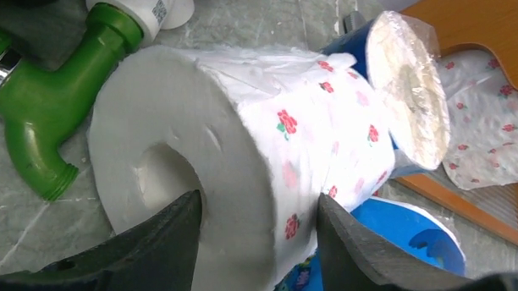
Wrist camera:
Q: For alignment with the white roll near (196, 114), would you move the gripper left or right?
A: left
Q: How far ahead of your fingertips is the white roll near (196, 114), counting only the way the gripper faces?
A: 0.5 in
